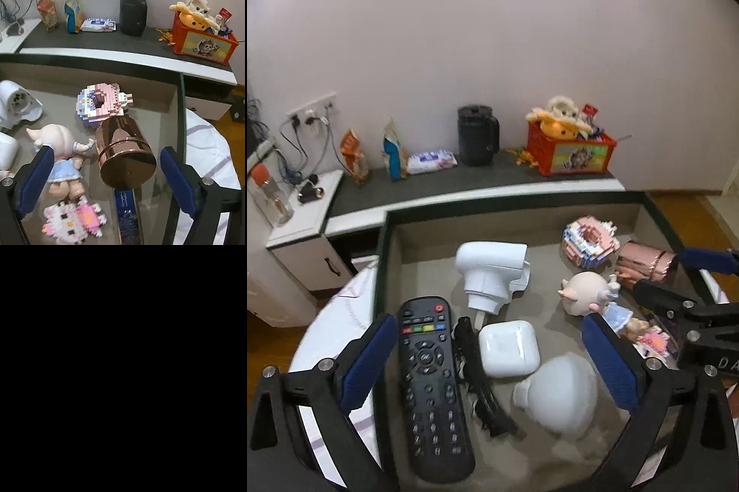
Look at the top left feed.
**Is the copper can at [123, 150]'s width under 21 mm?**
no

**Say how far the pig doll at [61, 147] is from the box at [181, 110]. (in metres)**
0.12 m

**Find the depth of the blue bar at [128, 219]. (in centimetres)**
12 cm

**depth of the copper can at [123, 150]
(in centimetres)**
11 cm

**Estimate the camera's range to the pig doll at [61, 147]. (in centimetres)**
14 cm

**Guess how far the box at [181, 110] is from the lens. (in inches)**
6 in

